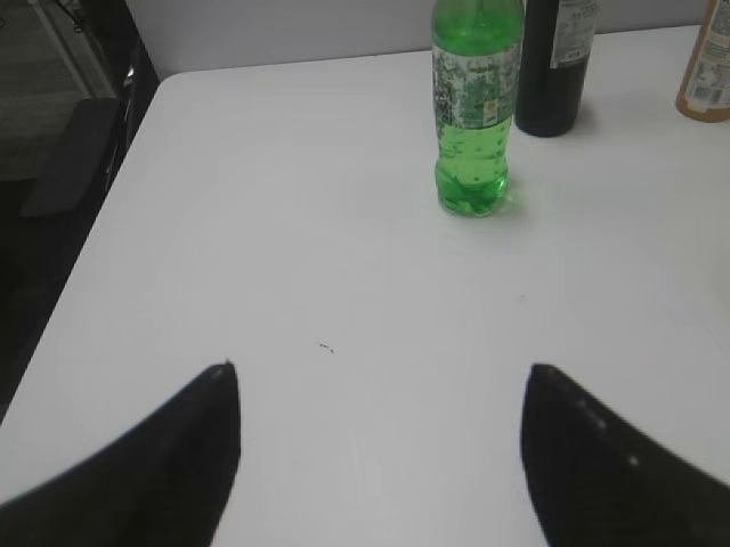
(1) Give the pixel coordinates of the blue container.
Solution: Not in the image
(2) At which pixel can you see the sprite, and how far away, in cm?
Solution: 477,107, 38.5cm
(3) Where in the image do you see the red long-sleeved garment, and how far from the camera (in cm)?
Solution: Not in frame
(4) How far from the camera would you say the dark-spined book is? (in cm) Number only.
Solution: Not found
